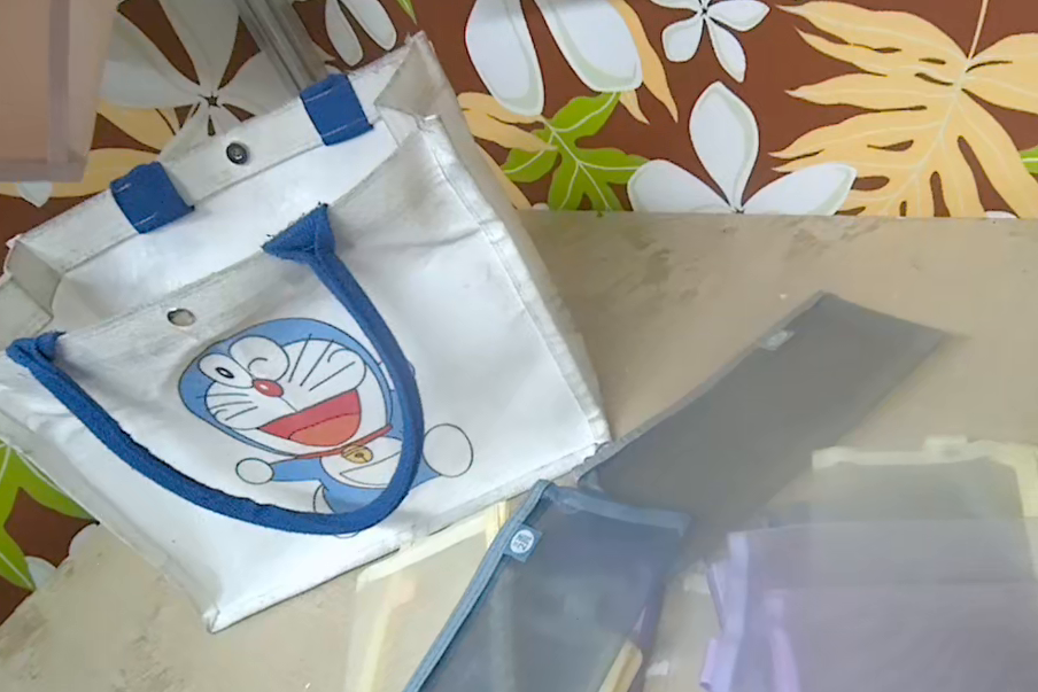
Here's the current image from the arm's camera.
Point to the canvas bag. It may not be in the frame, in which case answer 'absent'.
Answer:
x=487, y=289
